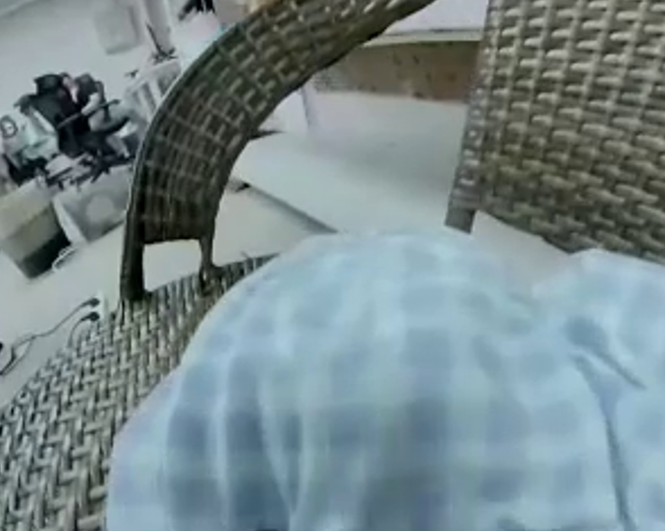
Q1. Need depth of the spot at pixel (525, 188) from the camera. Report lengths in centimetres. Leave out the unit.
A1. 19.8

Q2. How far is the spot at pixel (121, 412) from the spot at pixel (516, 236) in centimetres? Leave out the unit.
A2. 27.1

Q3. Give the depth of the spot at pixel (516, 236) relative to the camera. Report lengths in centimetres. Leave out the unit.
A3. 21.2

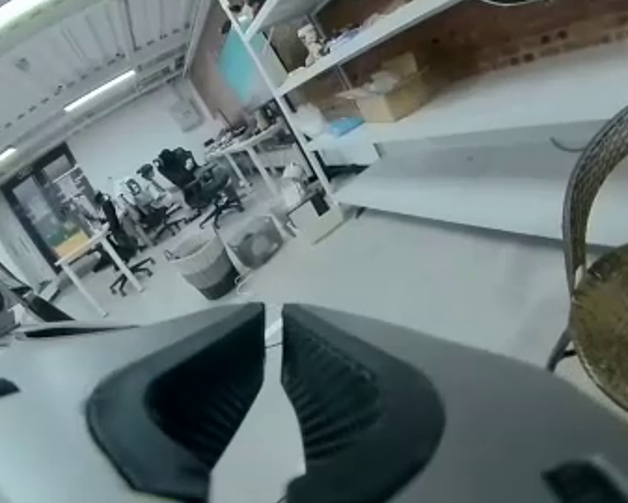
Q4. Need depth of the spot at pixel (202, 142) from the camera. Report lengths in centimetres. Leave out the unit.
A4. 465.1

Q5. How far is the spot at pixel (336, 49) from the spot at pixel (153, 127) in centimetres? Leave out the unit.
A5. 465.1

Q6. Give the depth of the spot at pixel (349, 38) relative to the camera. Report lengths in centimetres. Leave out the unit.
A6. 96.9

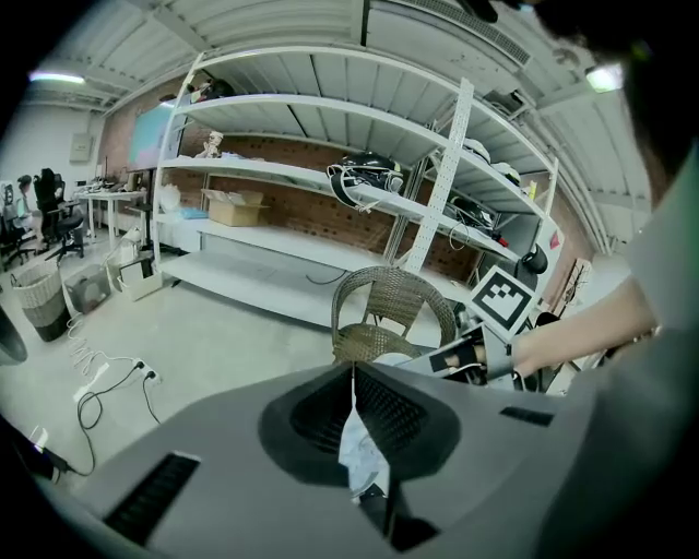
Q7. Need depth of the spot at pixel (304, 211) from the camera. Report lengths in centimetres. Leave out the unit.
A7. 142.0

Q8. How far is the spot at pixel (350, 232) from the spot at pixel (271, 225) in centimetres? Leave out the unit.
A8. 72.7

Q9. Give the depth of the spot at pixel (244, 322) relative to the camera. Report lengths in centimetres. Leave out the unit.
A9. 103.9

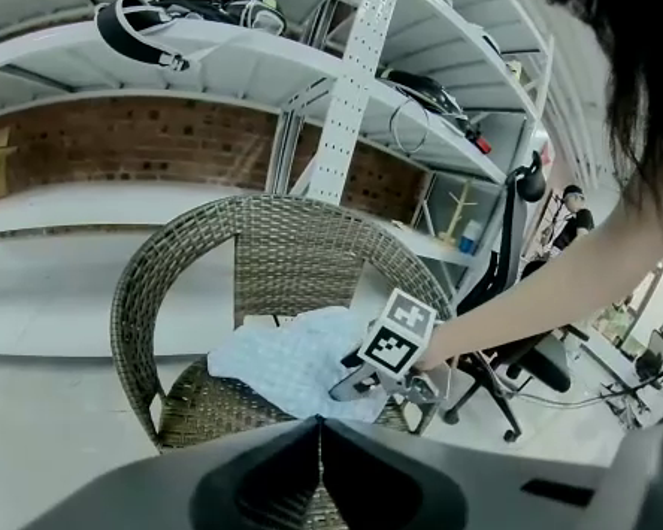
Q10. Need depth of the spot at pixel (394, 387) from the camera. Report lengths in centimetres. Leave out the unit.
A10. 27.8

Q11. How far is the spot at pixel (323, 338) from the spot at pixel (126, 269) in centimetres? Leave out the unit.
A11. 35.3

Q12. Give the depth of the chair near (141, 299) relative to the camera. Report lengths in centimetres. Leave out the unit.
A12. 24.7

